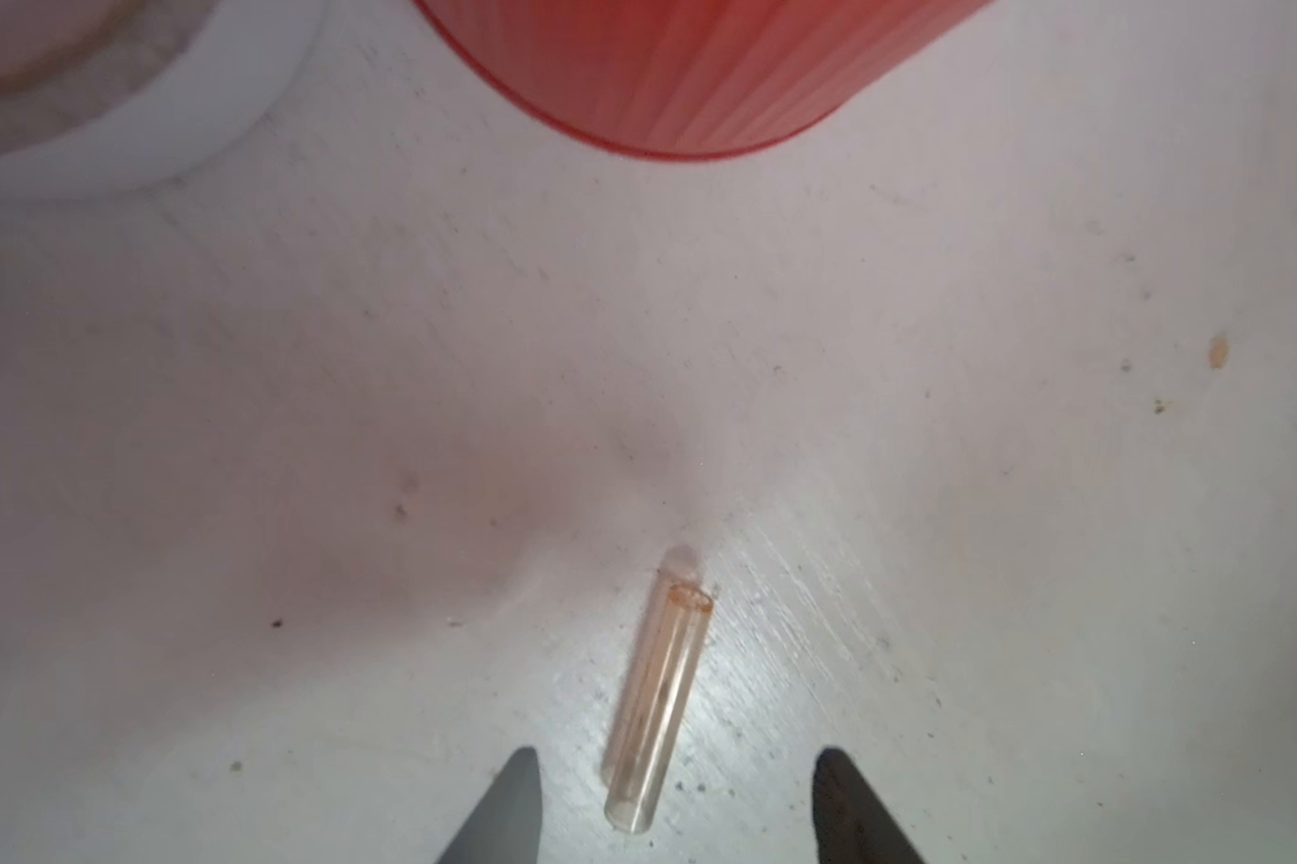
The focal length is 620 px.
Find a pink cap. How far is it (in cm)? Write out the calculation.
Pixel: (654, 699)
Edges: (617, 827), (689, 583)
Span in the image = √((689 - 617)² + (827 - 583)²) = 254 px
True span ≈ 5.3 cm
Distance from the camera = focal length · true span / span in the image = 620 · 5.3 / 254 = 12.9 cm
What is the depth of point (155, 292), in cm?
9.8
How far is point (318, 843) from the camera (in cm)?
11.9
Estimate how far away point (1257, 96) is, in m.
0.137
